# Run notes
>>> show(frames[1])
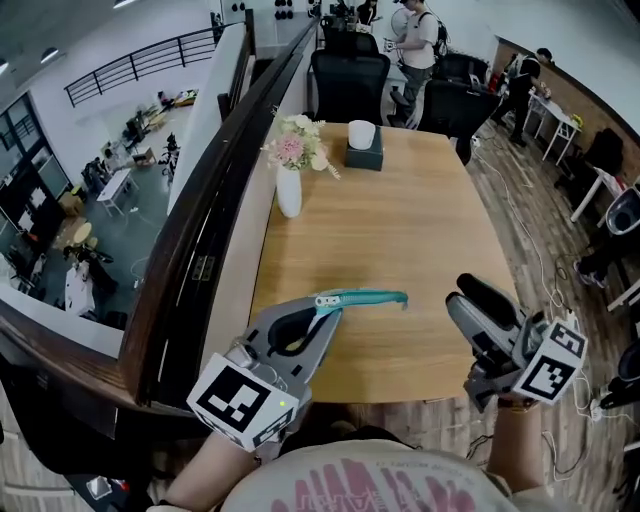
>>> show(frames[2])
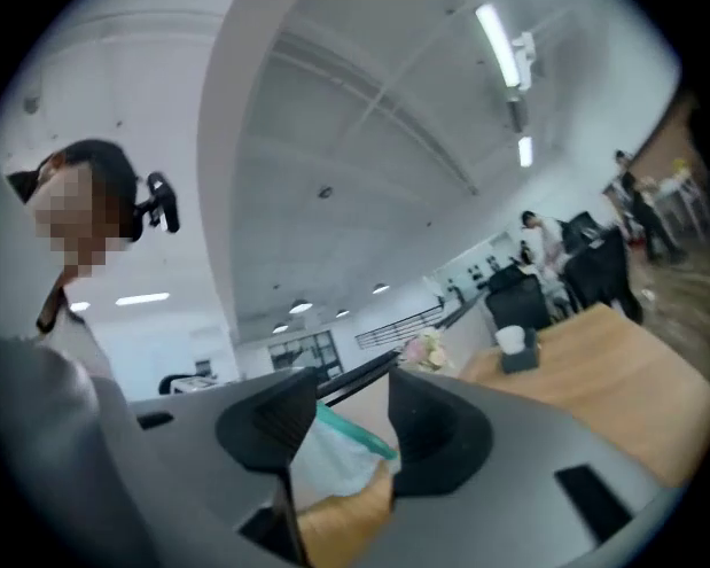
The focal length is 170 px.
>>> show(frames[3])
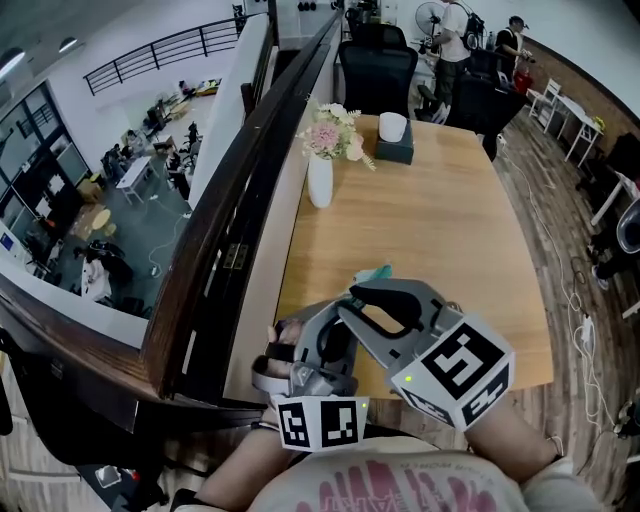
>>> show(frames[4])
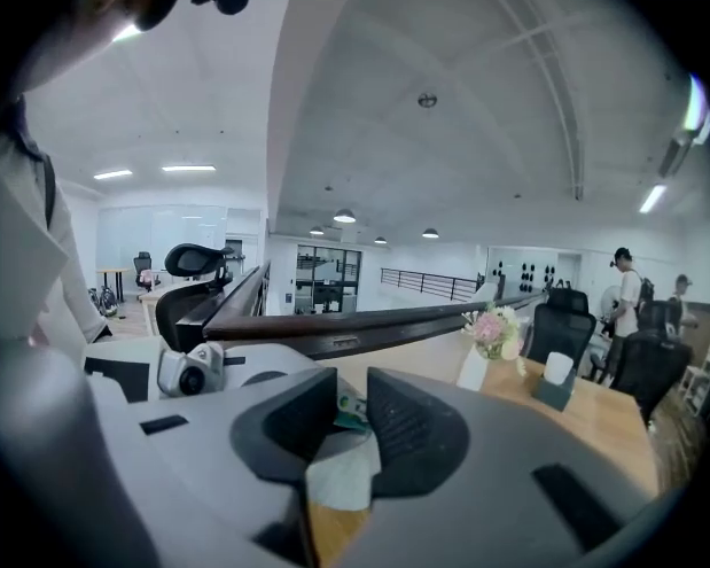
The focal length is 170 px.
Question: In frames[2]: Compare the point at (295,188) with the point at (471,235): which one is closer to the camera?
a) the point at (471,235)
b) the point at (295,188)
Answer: b

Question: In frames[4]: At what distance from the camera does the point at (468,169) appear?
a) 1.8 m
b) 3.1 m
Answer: b

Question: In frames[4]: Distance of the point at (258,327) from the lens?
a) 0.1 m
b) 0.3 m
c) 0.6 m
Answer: b

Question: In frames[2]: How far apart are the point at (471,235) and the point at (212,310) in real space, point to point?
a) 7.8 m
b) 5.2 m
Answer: a

